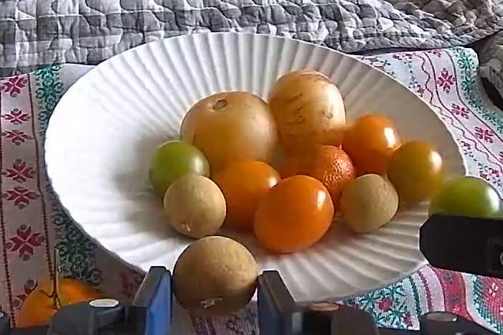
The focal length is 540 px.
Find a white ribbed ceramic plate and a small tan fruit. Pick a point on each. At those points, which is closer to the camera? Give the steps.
White ribbed ceramic plate: at (127, 105), depth ≈ 29.8 cm
Small tan fruit: at (214, 274), depth ≈ 14.7 cm
Comparison: 14.7 < 29.8
Closer to the camera: small tan fruit
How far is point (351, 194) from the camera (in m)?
0.233
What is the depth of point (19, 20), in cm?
35.0
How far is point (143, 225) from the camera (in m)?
0.231
